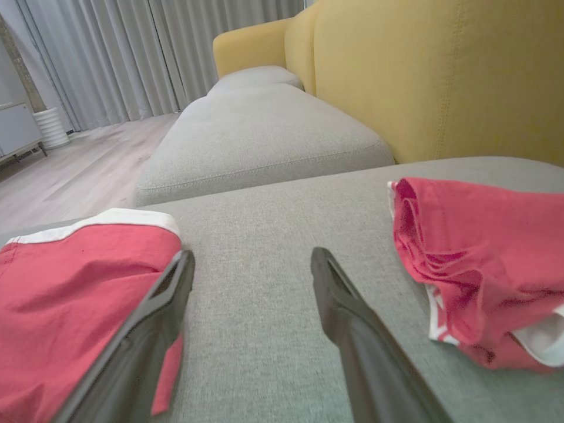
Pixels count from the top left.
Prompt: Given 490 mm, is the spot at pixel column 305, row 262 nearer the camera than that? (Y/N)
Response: Y

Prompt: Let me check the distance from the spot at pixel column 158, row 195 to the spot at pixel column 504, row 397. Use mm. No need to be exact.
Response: approx. 562 mm

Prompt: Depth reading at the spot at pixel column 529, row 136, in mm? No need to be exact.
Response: approx. 533 mm

